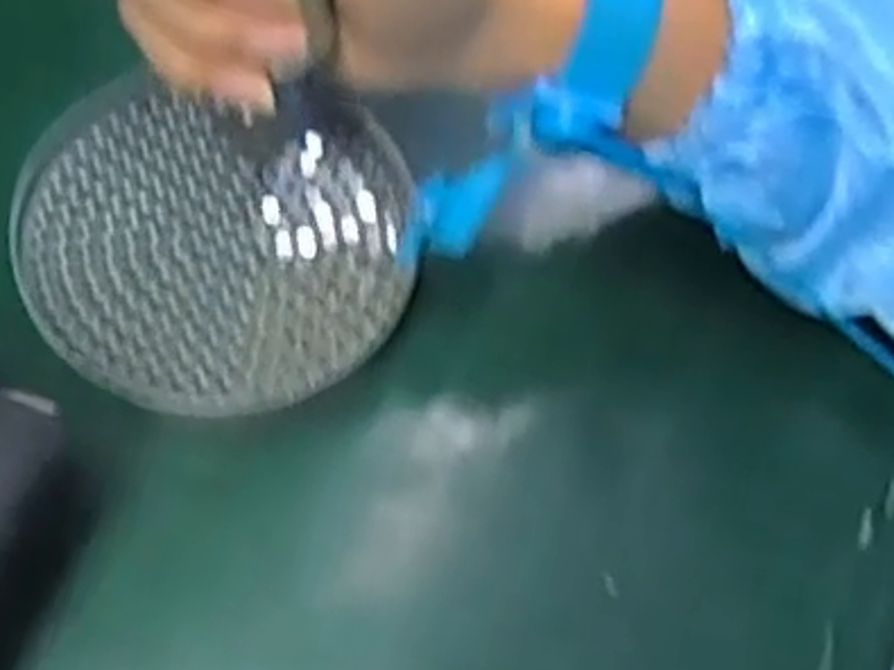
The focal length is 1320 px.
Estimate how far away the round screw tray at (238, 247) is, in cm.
38.2
